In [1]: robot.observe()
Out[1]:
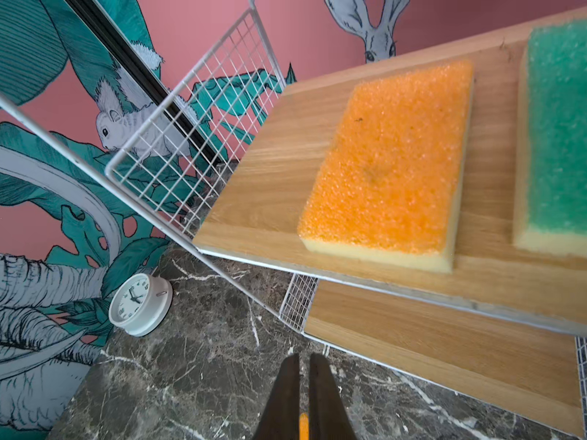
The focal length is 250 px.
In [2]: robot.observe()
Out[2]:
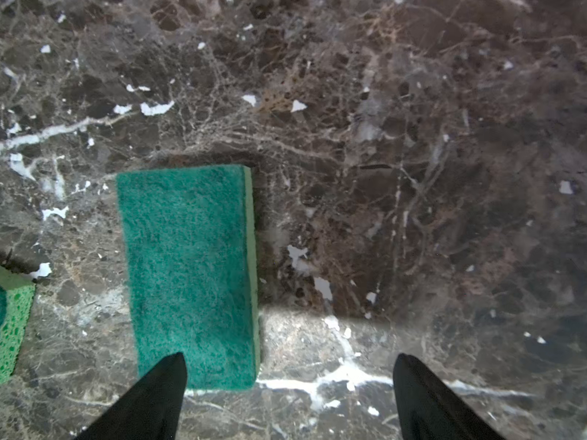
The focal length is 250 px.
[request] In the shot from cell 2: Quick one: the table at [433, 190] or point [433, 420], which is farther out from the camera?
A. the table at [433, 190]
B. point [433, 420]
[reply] A
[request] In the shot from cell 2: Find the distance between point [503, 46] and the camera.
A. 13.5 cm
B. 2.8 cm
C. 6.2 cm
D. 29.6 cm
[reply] A
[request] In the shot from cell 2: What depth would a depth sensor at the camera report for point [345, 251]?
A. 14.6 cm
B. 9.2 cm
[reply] A
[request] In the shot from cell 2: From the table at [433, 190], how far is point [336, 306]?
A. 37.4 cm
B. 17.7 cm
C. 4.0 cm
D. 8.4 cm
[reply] D
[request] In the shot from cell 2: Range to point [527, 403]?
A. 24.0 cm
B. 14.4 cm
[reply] B
